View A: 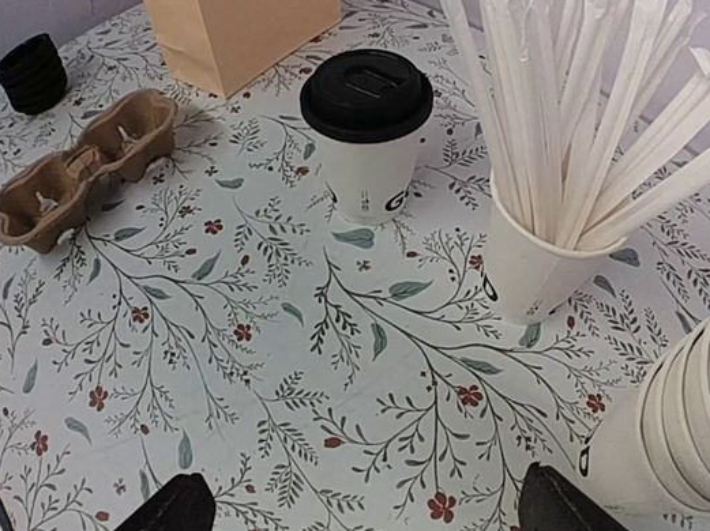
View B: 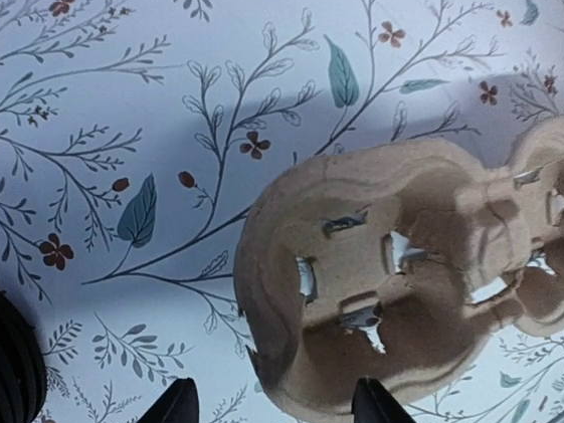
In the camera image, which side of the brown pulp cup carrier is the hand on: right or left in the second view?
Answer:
left
